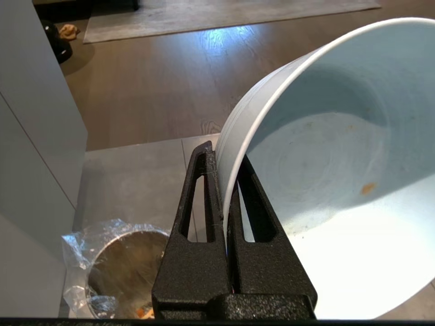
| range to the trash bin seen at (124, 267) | 59.4 cm. |
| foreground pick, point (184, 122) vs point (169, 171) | Point (169, 171). |
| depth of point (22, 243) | 54.4 cm. |
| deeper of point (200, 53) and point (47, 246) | Point (200, 53). |
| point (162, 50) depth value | 168.3 cm. |
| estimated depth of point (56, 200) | 72.1 cm. |
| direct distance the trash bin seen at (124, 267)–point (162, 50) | 139.7 cm. |
